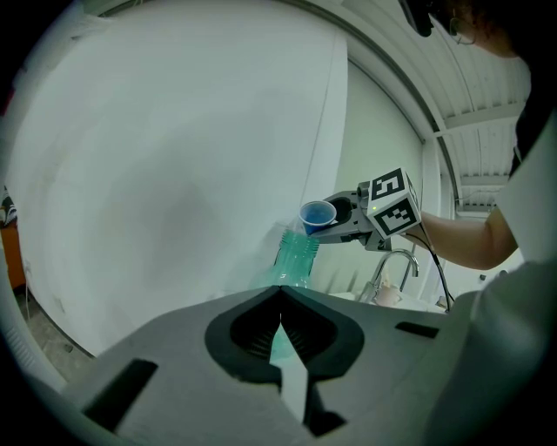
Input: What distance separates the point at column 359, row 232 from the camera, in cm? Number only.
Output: 20
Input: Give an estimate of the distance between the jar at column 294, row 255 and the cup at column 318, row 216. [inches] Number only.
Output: 5
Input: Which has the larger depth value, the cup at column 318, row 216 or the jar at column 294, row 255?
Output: cup
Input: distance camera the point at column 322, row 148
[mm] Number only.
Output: 344
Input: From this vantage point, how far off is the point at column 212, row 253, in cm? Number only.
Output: 28
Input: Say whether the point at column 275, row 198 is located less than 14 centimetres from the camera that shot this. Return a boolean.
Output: False
